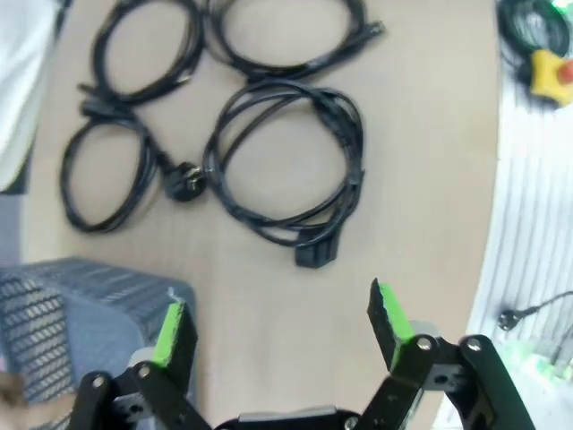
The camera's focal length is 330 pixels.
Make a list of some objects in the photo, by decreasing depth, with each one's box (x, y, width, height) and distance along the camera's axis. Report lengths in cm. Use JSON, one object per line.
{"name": "black power cable", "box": [498, 290, 75, 75], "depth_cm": 40.3}
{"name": "gray plastic basket", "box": [0, 258, 194, 144], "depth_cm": 35.6}
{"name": "black power cable", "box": [91, 0, 114, 106], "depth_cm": 31.3}
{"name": "black power cable", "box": [203, 80, 160, 188], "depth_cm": 30.4}
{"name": "black power cable", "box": [59, 99, 147, 134], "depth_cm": 30.3}
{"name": "black power cable", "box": [207, 0, 177, 83], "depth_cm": 28.9}

